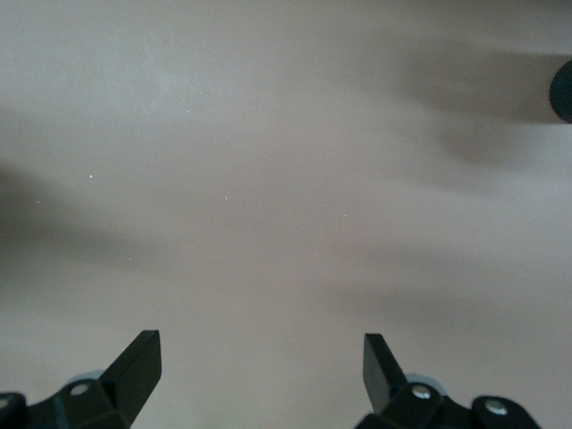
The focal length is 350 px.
Input: Can you tell how far the surface at 234,56 is from the camera, in m?
Output: 0.508m
Input: Could you estimate how far the surface at 38,285 is from the camera, in m?
Output: 0.591m
Input: What's the z-distance of the surface at 51,147 from the camera, in m?
Output: 0.545m
Input: What is the distance between the surface at 368,116 and the surface at 532,369, measured point to point, in m?
Output: 0.509m
Input: Find which of the surface at 281,354 and the surface at 368,116 lies farther from the camera.
Output: the surface at 281,354
